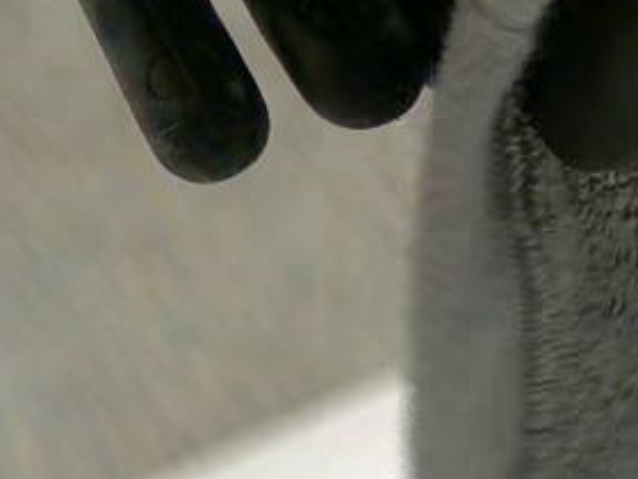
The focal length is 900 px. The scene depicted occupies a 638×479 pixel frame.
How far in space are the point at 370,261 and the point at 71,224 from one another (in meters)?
0.215

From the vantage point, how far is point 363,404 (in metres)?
0.682

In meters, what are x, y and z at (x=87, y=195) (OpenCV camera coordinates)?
(-0.160, -0.033, 0.663)

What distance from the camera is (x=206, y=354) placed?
69.0cm

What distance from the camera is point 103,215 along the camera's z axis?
2.187 feet

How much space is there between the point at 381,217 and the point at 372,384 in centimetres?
13.0

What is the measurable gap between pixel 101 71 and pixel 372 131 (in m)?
0.198

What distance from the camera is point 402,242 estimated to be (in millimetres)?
700

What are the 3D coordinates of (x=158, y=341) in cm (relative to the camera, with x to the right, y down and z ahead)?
(-11.3, 7.2, 68.3)

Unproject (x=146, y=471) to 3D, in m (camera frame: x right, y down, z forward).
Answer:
(-0.122, 0.167, 0.695)

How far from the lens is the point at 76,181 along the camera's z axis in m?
0.661

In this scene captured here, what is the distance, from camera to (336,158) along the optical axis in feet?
2.245

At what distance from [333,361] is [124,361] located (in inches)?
5.95

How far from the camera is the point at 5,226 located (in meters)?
0.659

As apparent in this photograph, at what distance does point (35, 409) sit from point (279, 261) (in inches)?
7.70

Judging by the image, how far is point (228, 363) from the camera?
69.3cm

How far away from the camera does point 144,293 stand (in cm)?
67.8
